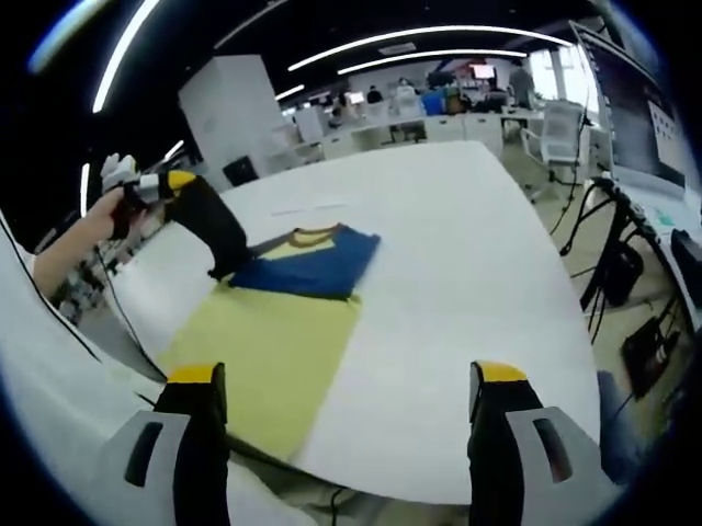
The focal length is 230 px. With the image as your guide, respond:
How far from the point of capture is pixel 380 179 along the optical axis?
0.700 metres

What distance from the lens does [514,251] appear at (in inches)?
11.93

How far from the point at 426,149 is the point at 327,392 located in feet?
3.156

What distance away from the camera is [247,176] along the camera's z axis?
269.0cm

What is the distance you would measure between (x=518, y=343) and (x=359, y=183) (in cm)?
64.9

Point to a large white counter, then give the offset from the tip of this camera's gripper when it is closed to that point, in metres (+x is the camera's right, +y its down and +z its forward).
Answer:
[461, 285], offset (0.145, -0.026, 0.166)

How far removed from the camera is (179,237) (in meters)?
1.049

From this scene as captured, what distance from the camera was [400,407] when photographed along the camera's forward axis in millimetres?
198

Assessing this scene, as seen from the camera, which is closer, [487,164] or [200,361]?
[200,361]

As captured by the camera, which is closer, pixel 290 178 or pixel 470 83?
pixel 290 178

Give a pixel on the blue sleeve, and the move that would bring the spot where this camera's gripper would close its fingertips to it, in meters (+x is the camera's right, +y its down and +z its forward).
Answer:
(313, 263), offset (-0.075, -0.057, 0.303)

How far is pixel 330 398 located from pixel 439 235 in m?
0.320

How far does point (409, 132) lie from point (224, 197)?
13.047 feet

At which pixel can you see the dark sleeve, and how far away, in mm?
(214, 236), 394 mm

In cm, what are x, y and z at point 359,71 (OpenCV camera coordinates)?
(35.5, -590.0, 531.4)

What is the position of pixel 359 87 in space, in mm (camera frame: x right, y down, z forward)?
(354, -5413, 5594)

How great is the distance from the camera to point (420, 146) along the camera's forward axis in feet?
3.051

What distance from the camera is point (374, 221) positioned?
49.7 centimetres

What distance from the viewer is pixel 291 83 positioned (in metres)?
4.860

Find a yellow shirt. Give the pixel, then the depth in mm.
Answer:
[274, 340], 316 mm

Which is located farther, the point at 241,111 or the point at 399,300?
the point at 241,111
